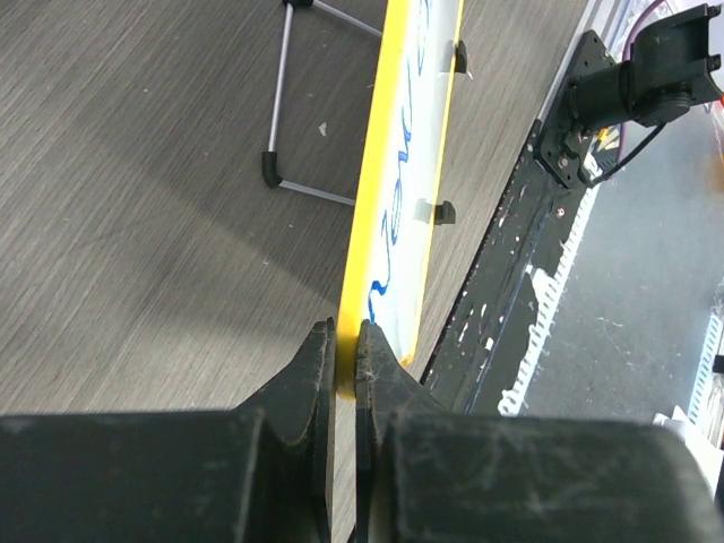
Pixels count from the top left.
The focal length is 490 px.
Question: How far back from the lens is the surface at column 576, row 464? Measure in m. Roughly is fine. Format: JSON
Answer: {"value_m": 0.03}

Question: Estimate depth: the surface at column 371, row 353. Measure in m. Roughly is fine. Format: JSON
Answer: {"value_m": 0.11}

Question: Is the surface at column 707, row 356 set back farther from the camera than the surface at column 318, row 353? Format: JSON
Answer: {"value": true}

